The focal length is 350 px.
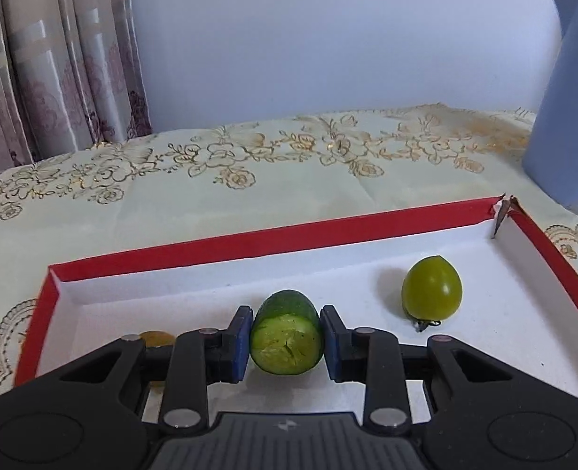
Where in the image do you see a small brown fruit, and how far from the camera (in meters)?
(155, 337), 0.159 meters

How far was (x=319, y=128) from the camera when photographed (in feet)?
1.27

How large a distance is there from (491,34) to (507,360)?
3.134 ft

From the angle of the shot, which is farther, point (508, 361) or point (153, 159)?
point (153, 159)

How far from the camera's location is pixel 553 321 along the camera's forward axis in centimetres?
17.5

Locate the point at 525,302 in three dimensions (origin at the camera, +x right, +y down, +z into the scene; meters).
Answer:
(0.156, 0.045, 0.192)

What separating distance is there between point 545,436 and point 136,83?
3.765 ft

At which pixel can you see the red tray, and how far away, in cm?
[270,237], 20.4 cm

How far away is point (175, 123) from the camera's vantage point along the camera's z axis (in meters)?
1.07

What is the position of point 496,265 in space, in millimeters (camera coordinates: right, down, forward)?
(145, 22, 216)

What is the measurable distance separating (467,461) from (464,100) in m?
1.08

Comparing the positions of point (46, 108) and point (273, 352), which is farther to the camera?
point (46, 108)

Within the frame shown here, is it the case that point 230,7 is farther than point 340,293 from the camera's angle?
Yes

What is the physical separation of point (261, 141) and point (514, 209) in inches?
9.80

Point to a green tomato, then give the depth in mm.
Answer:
[431, 289], 172 mm

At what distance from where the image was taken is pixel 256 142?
355mm

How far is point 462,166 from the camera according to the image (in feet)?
1.08

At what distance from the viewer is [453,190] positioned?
29.5 centimetres

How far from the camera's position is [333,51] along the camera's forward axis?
87.1 cm

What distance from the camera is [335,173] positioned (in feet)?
1.02
